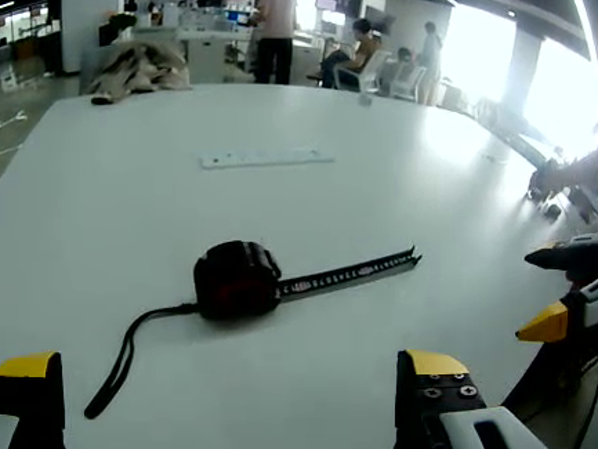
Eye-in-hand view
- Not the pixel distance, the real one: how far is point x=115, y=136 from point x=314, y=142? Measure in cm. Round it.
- 48cm
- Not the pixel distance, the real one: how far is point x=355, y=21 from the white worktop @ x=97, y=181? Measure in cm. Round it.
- 369cm
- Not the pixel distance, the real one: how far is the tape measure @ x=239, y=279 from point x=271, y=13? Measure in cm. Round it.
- 306cm
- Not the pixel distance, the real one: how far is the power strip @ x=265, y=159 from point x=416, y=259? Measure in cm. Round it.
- 35cm
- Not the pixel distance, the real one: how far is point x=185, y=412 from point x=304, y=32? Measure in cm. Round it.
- 412cm
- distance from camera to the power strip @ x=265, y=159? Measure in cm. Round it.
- 58cm
